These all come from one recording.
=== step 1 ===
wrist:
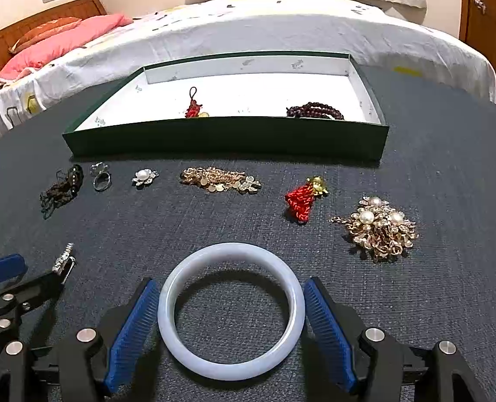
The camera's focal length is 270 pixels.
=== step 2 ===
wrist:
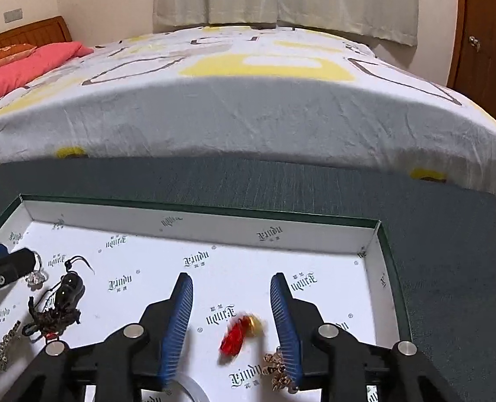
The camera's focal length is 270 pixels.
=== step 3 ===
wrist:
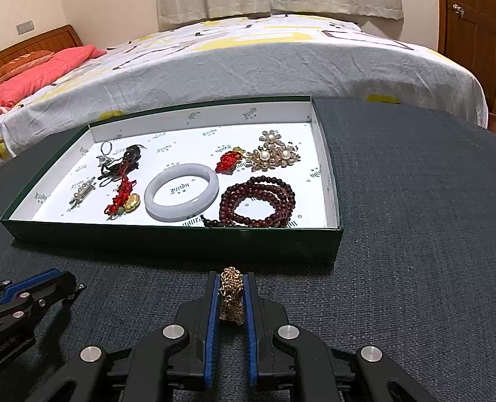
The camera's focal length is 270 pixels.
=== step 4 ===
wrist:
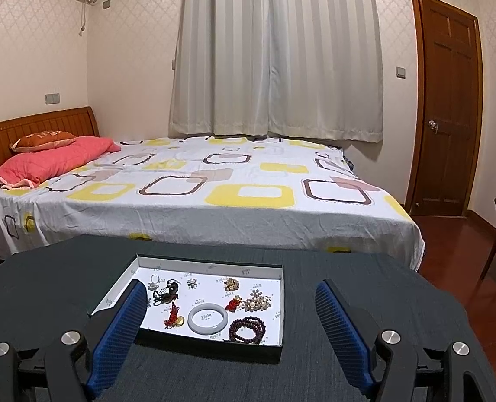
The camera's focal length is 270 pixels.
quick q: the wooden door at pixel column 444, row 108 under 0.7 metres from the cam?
No
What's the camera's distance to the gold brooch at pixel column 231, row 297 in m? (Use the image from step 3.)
0.12 metres
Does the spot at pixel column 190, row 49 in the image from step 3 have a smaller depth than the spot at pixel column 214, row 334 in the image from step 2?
No
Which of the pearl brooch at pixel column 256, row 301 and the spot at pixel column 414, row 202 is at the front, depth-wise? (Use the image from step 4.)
The pearl brooch at pixel column 256, row 301
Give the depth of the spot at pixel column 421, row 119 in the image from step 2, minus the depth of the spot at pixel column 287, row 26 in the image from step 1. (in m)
-0.17 metres
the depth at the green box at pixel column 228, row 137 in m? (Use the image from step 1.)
0.21 metres
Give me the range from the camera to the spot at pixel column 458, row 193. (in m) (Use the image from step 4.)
1.96 metres
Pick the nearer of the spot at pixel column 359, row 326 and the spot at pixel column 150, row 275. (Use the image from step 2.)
The spot at pixel column 359, row 326
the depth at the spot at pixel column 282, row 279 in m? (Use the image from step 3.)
0.16 metres
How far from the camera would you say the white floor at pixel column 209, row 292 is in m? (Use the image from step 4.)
0.49 metres
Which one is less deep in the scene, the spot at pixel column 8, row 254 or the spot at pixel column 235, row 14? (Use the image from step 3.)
The spot at pixel column 8, row 254
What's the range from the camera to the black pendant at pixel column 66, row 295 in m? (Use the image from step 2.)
0.14 metres
